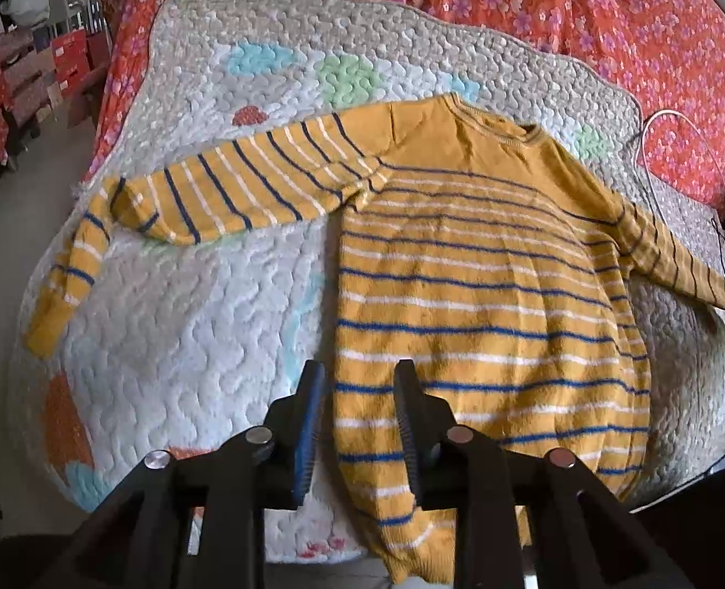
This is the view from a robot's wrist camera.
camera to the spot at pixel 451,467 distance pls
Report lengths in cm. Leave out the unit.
7.1
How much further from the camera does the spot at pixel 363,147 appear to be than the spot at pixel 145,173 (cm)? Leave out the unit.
6.8
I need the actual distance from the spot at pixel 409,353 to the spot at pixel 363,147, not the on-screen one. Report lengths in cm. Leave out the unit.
25.9
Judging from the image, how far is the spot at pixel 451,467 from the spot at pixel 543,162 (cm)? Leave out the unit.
46.2
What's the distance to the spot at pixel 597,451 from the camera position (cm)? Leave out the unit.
20.0
